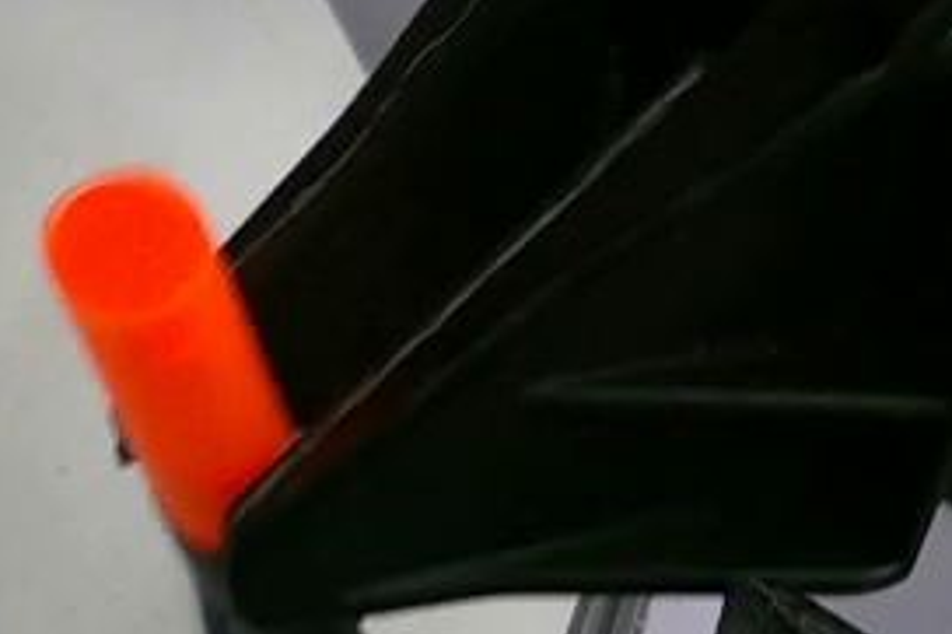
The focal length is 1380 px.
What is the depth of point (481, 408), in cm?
13.5
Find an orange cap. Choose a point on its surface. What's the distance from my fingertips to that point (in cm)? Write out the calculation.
Where the fingertips would meet: at (337, 606), depth: about 14.9 cm
Orange cap: at (145, 281), depth: about 12.5 cm
Ahead = object depth - fingertip depth = 12.5 - 14.9 = -2.4 cm
Right of the fingertips: about -1.7 cm
Down from the fingertips: about -3.2 cm
Distance = sqrt(ahead^2 + right^2 + down^2) = sqrt((-2.4)^2 + (-1.7)^2 + (-3.2)^2) = 4.3 cm
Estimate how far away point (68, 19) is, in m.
0.381
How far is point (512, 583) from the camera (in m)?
0.149
